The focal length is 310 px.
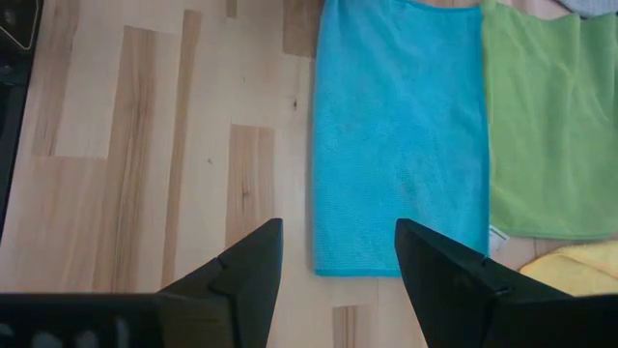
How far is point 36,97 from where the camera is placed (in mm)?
222

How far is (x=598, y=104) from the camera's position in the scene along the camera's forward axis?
42.2 cm

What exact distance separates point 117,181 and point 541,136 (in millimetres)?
450

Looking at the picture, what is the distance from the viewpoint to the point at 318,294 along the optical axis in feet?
0.852

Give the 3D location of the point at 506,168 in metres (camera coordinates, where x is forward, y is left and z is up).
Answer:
(0.351, -0.220, 0.009)

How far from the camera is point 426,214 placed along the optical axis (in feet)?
1.003

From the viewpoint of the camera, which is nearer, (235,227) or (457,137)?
(235,227)

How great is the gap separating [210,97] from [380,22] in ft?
0.640

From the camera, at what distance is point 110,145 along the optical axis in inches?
9.10

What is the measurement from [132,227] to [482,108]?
36.5 centimetres

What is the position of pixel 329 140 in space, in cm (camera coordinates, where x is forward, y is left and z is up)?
(28.6, -1.7, 3.3)

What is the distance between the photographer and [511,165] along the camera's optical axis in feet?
1.161

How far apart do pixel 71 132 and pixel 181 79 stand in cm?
8.8

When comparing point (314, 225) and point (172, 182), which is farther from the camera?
point (314, 225)

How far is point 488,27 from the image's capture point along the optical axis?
38.2 cm

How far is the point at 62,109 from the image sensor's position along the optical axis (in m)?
0.225

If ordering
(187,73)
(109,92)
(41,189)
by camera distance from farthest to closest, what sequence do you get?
1. (187,73)
2. (109,92)
3. (41,189)
